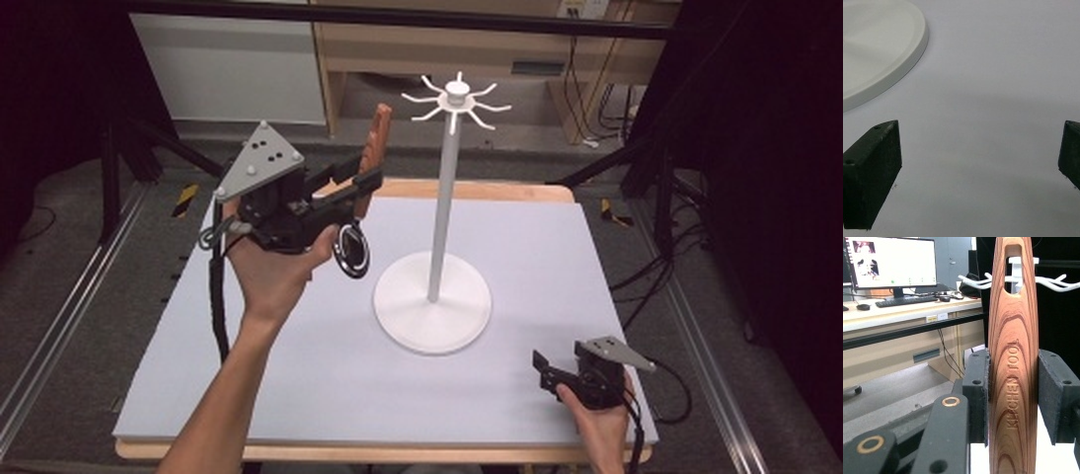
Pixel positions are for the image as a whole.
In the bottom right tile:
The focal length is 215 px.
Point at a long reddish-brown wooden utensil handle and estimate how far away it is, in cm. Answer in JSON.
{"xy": [1012, 370], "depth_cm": 9.6}
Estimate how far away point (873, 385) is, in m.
1.964
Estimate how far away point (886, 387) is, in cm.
194.2
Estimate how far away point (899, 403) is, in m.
1.736
